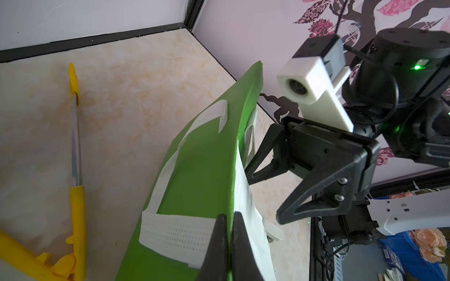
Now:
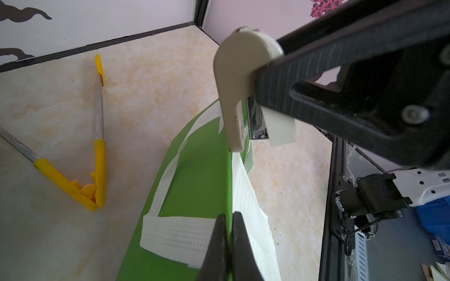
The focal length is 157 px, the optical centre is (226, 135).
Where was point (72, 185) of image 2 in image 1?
[38, 264]
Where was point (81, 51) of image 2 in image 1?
[44, 52]
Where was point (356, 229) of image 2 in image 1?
[334, 251]
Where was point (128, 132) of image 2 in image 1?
[113, 167]
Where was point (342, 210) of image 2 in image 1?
[324, 234]
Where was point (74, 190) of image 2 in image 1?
[42, 271]
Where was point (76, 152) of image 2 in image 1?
[40, 204]
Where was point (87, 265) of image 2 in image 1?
out of view
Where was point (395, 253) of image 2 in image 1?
[361, 268]
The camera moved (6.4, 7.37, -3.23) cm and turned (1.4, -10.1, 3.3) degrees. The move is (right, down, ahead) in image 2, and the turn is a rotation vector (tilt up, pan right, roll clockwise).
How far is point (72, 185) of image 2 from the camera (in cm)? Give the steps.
Match in image 1: (38, 264)
Lens distortion: small, but non-square pixels can throw off triangulation
Depth by eye ≈ 22.5 cm
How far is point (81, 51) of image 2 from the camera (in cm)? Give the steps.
Match in image 1: (44, 52)
Lens distortion: small, but non-square pixels can throw off triangulation
Depth by eye ≈ 38.1 cm
